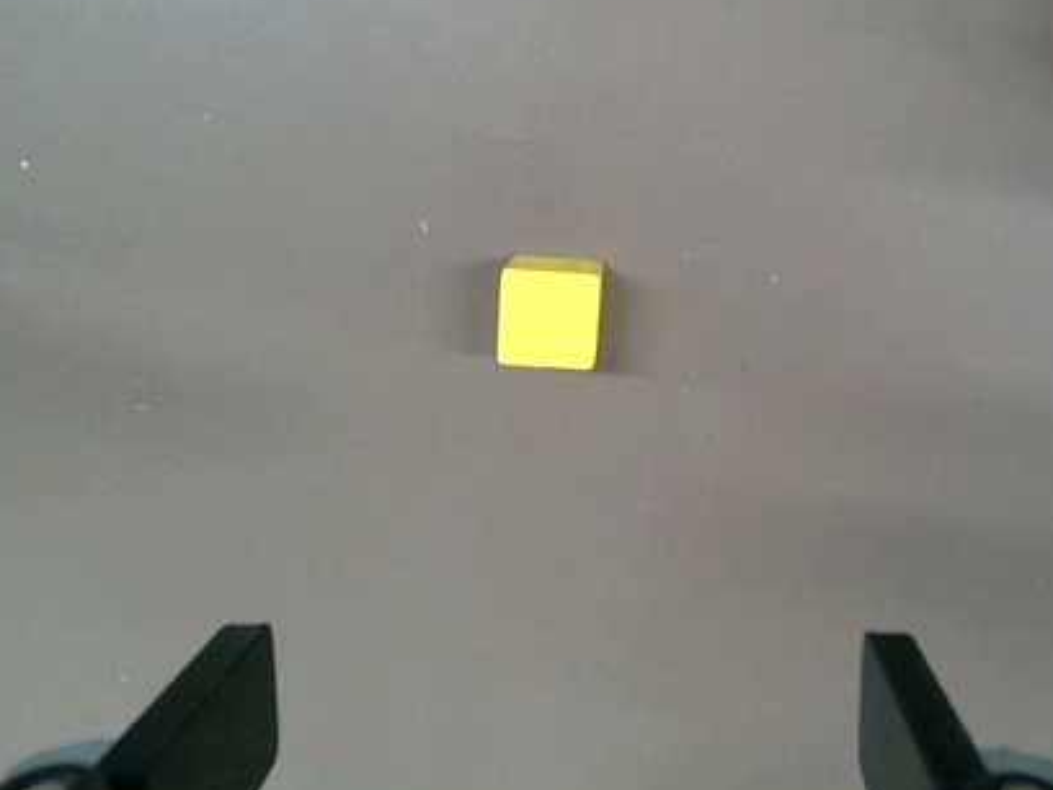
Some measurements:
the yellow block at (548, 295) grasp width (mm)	52
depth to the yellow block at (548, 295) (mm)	500
